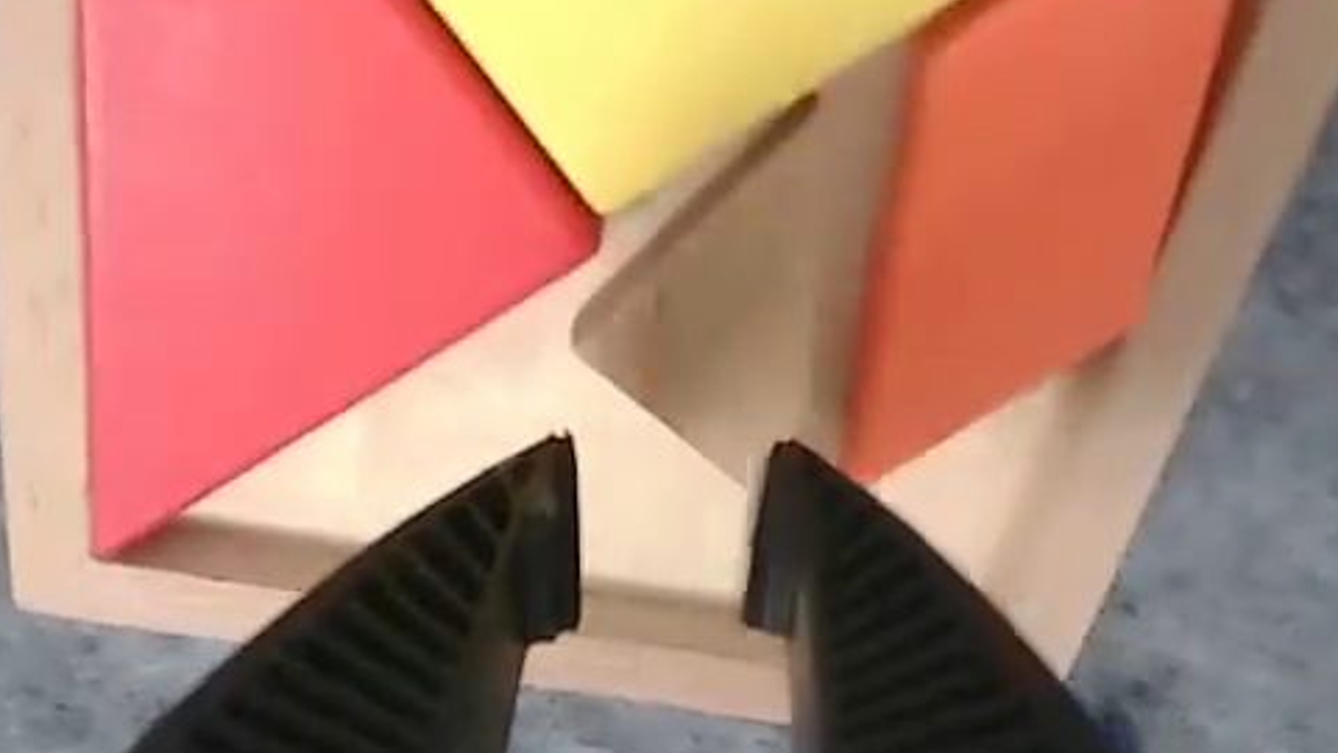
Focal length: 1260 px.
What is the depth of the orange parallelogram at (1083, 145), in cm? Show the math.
Actual size: about 2.7 cm
Edge pixels: (906, 98), (1186, 173)
Size in pixels = sqrt((1186 - 906)^2 + (173 - 98)^2) = 290 px
Depth = focal length * actual size / size in pixels = 1260 * 2.7 / 290 = 11.7 cm
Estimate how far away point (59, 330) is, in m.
0.13
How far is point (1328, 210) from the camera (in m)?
0.13
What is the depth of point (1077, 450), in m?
0.14
